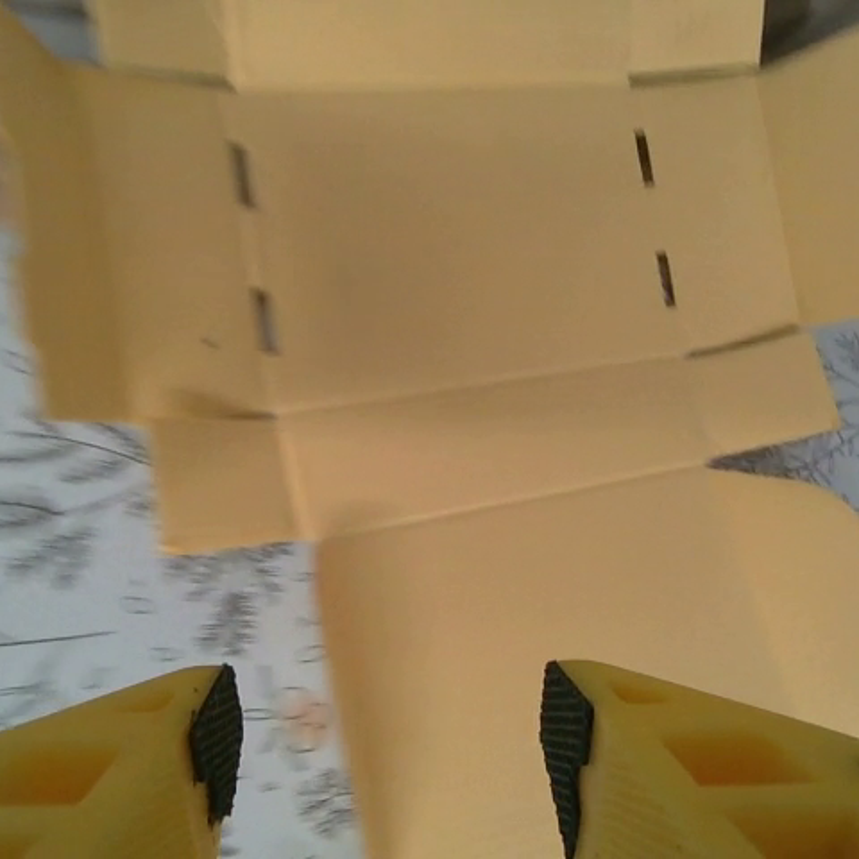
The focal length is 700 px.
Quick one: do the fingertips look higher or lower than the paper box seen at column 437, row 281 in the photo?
The fingertips are lower in the photo.
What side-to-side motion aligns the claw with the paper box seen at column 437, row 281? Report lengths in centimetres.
Roughly 1.7 cm right.
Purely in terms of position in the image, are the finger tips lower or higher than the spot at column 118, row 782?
The finger tips are higher in the image.
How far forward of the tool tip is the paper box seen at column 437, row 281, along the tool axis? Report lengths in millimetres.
155 mm ahead.
